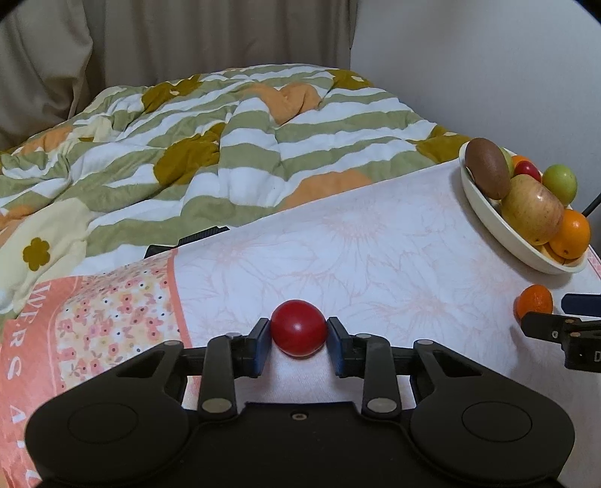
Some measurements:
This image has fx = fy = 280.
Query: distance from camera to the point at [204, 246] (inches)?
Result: Looks like 8.5 in.
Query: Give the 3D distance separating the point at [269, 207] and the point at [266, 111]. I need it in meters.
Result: About 0.303 m apart.
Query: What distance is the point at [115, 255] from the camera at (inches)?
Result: That's 15.6 in.
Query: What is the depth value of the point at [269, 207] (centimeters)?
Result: The point at [269, 207] sits about 47.6 cm away.
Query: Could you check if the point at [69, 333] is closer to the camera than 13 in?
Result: yes
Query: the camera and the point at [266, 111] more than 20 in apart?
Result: yes
